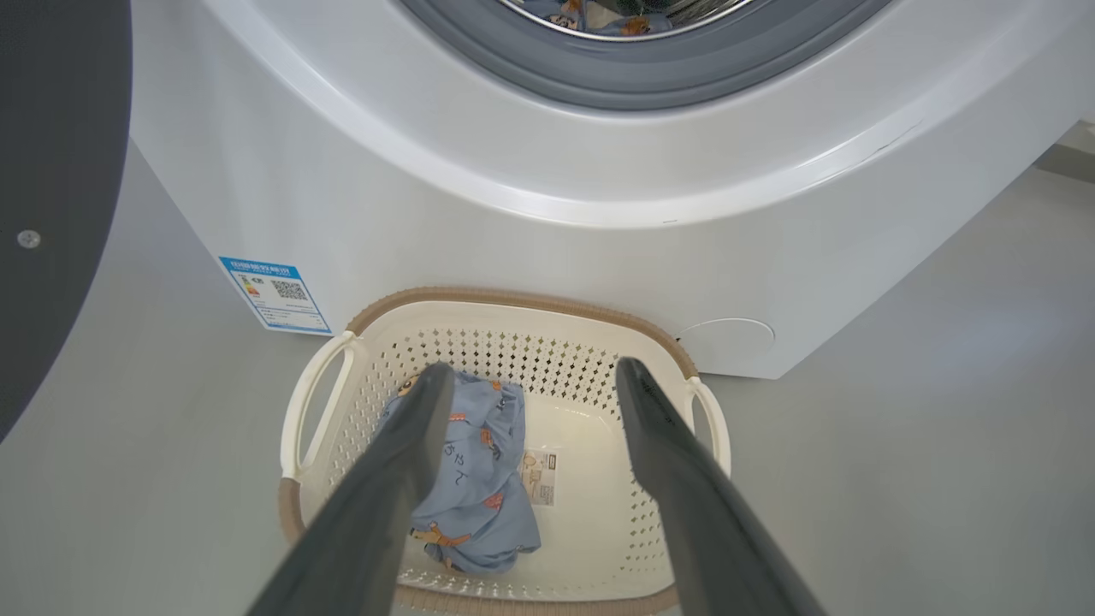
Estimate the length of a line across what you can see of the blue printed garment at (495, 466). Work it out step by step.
Physical size ~ 17.1 cm
Opposite edges: (462, 571), (520, 388)
Size in the image = sqrt((520 - 462)**2 + (571 - 388)**2) = 192 px
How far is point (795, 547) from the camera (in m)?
0.404
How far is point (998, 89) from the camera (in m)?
0.217
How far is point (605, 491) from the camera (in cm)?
41.1
